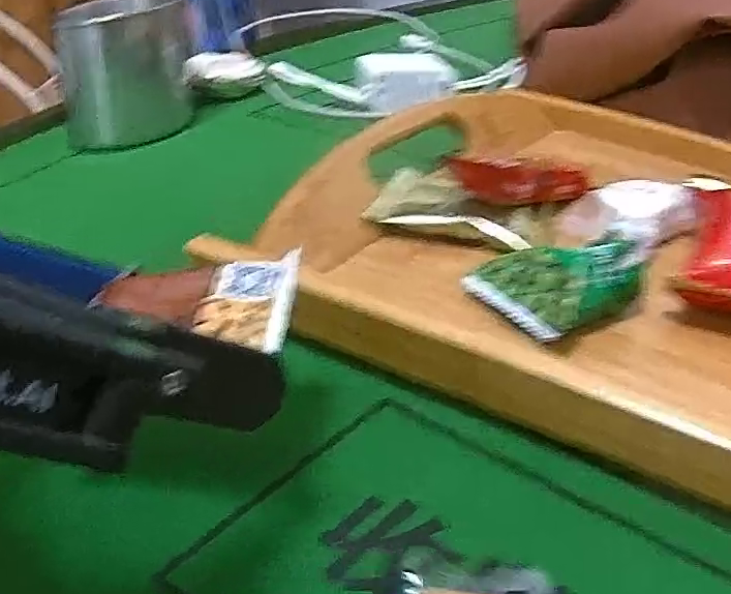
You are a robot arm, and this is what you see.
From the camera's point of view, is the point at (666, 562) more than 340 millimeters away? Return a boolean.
False
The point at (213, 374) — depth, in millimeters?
146 millimeters, roughly.
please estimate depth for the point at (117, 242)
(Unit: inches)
It's about 14.4 inches away.
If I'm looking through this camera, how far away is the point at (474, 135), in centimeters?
Estimated at 40.0 centimeters.
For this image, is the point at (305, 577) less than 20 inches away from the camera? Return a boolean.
True
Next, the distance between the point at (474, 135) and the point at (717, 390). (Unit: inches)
approx 8.2 inches
